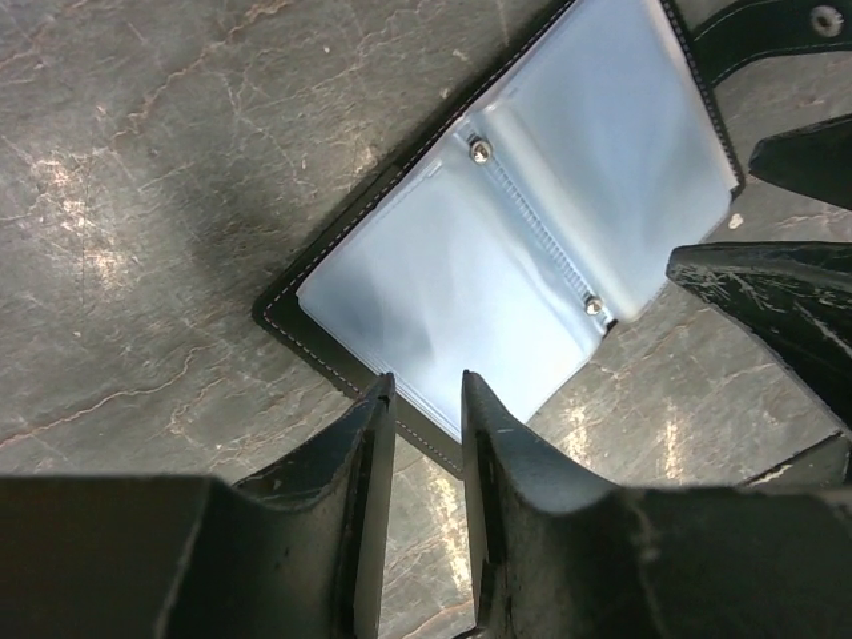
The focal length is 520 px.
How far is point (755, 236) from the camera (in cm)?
21.7
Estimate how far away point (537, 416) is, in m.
0.202
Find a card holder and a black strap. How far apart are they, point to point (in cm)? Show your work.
Card holder: at (525, 232), depth ≈ 16.4 cm
Black strap: at (755, 29), depth ≈ 16.4 cm
Difference across the image ≈ 9.8 cm
Depth difference = 16.4 − 16.4 = 0.0 cm
Straight-line distance = √(difference across the image² + depth difference²) = √(9.8² + 0.0²) = 9.8 cm
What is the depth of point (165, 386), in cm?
14.5
